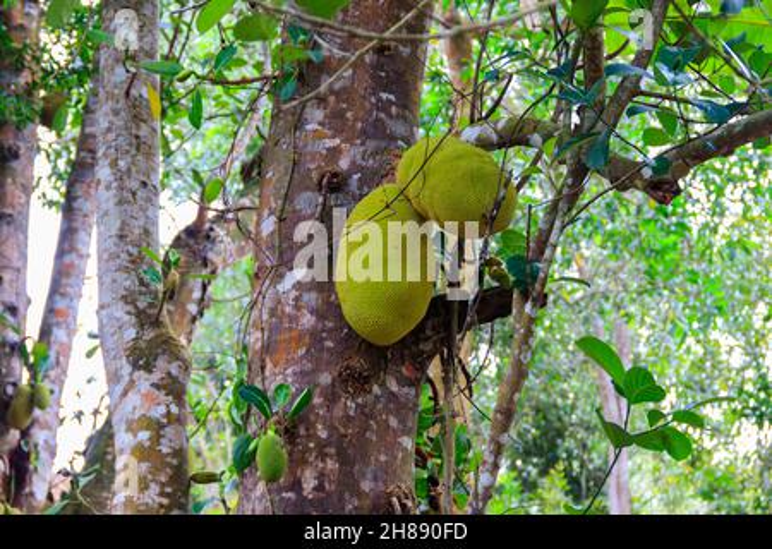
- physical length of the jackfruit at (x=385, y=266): 0.3 m.
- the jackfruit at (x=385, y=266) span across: 0.2 m.
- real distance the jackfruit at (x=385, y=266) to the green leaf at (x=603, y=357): 0.5 m.
